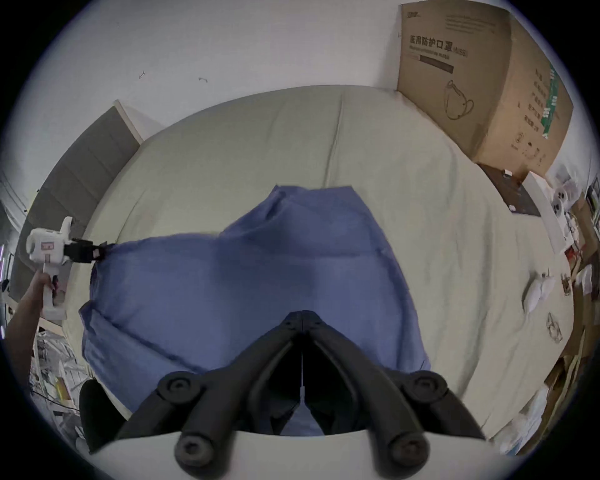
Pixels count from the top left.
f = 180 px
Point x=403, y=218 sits 224 mm from the camera.
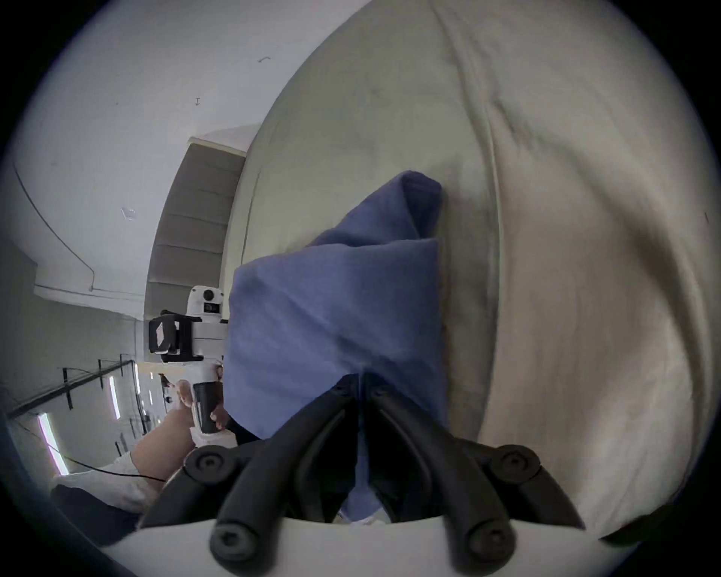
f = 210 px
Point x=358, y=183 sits 148 mm from the camera.
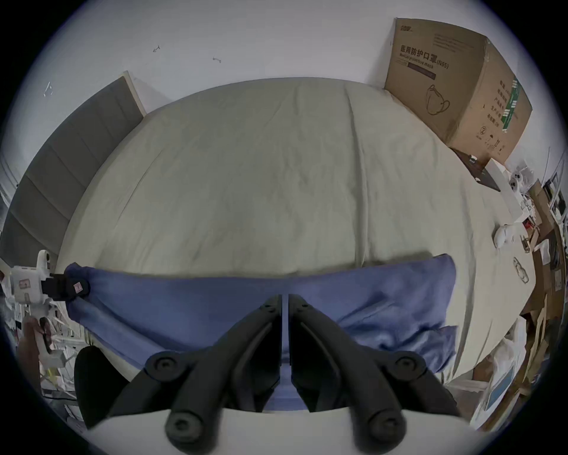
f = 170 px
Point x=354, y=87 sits 551 mm from the camera.
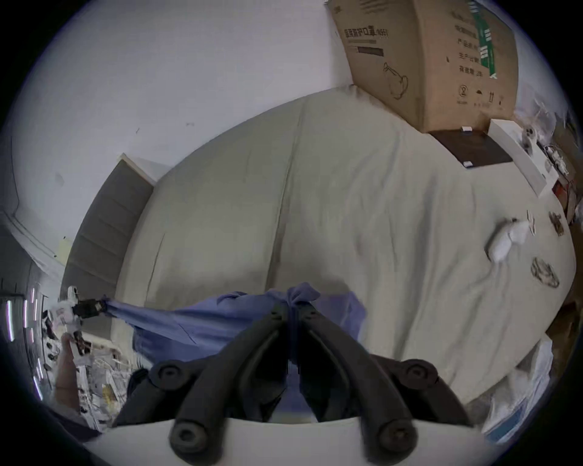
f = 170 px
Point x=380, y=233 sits 263 mm from the camera.
